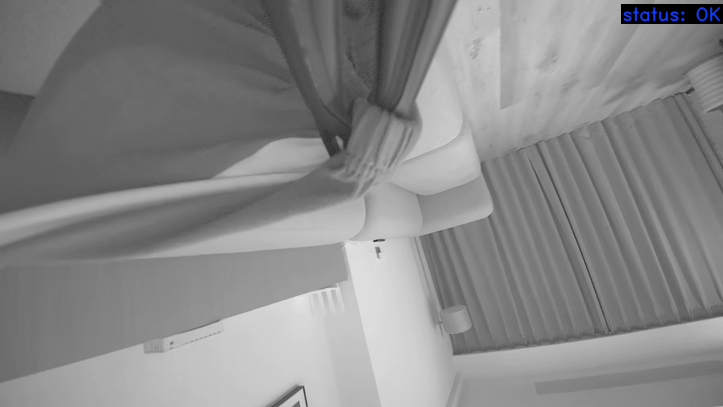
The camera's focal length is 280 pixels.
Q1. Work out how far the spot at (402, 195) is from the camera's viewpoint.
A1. 2.10 m.

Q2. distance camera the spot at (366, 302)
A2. 1.77 m.

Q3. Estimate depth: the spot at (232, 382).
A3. 1.12 m.

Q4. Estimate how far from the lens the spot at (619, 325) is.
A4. 2.48 m.

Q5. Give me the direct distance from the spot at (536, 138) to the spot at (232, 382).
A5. 3.16 m.

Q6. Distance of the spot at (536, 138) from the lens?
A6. 2.79 m.

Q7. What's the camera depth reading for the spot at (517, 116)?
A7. 2.12 m.

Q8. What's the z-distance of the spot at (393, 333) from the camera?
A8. 1.96 m.

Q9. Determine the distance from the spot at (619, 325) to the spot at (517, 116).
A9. 2.26 m.

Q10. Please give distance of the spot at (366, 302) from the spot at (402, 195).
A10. 0.81 m.

